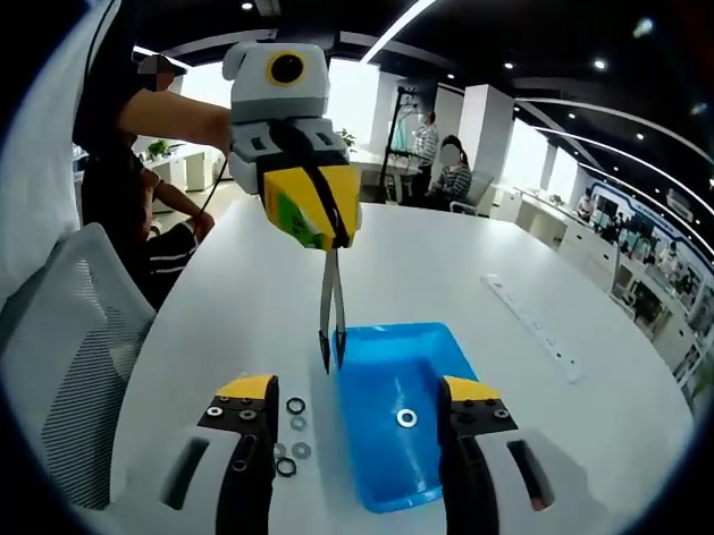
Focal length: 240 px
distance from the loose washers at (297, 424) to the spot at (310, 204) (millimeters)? 186 millimeters
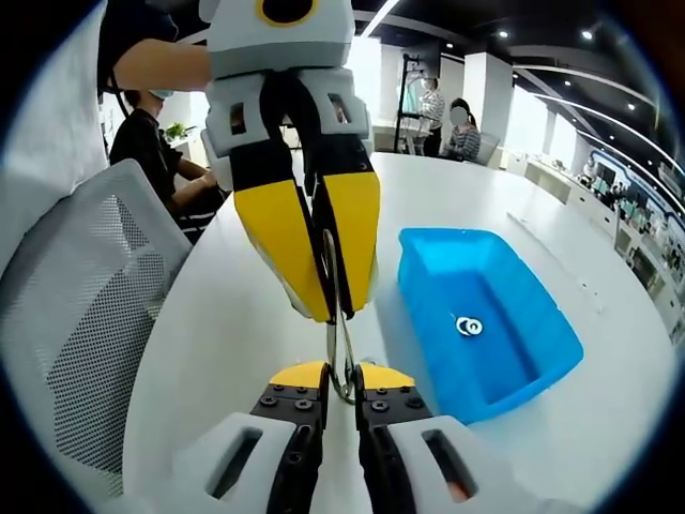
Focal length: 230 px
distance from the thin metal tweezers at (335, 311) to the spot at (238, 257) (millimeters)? 212 millimeters
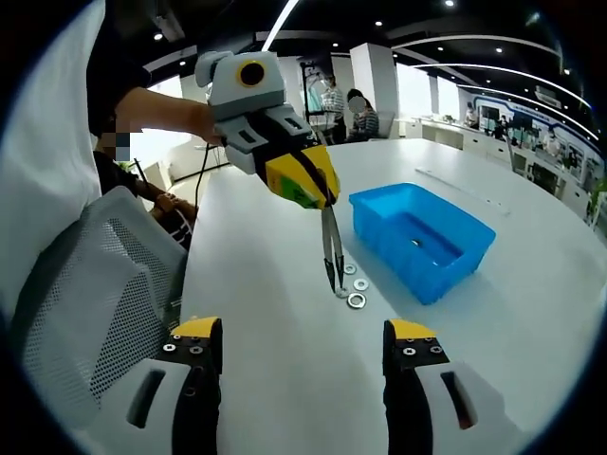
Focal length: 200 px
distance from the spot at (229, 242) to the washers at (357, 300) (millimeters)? 206 millimeters
